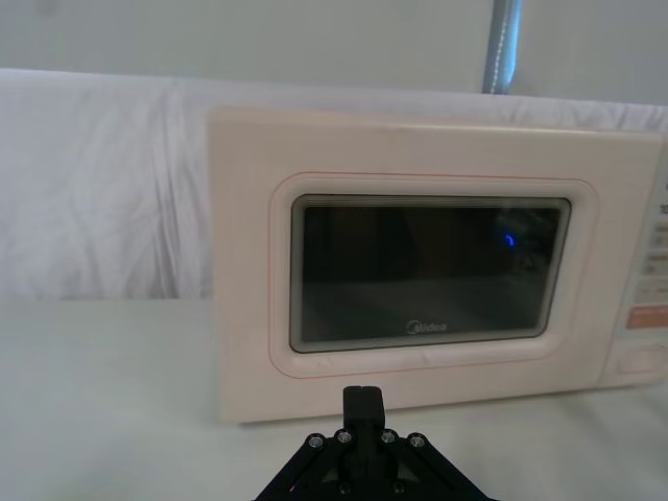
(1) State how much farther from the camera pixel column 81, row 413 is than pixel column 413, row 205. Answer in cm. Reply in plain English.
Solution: My estimate is 6 cm.
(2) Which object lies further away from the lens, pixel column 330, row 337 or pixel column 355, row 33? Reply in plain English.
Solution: The more distant is pixel column 355, row 33.
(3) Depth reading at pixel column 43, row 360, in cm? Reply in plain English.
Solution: I'd estimate 44 cm.
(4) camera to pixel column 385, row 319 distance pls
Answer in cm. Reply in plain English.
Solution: I'd say 33 cm.
